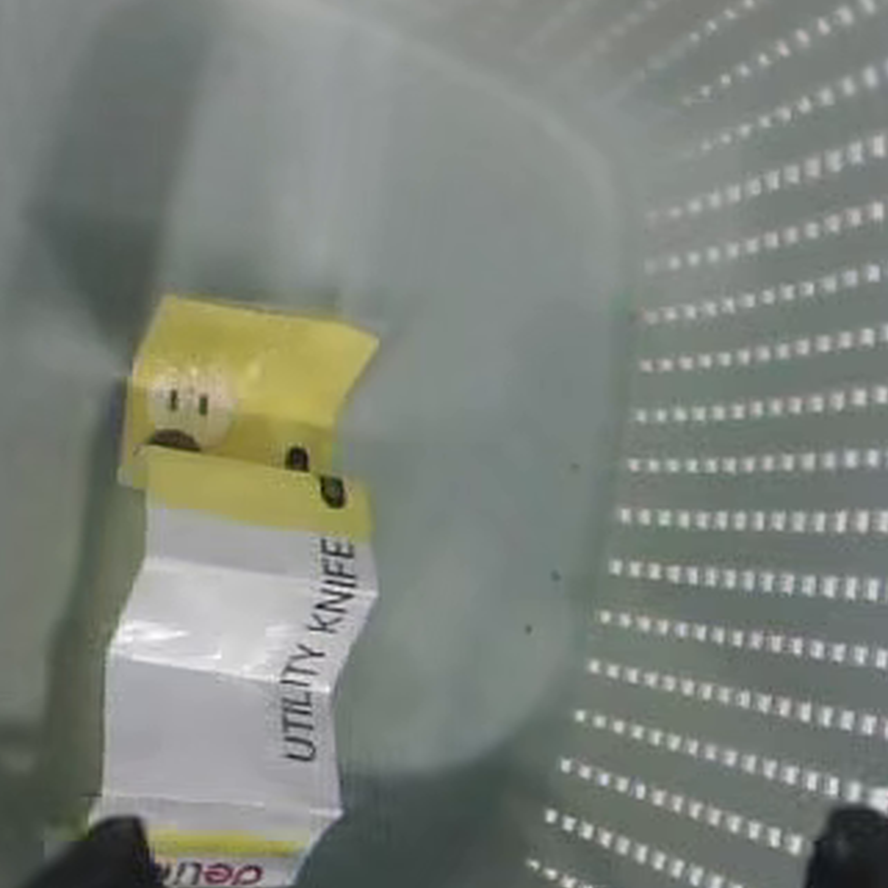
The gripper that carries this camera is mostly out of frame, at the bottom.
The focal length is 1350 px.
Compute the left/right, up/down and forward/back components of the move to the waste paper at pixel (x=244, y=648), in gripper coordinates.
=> 1.4 in to the left / 1.2 in down / 3.8 in forward
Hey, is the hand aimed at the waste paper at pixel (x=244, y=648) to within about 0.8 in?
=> no
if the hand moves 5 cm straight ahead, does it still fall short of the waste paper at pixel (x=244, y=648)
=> yes
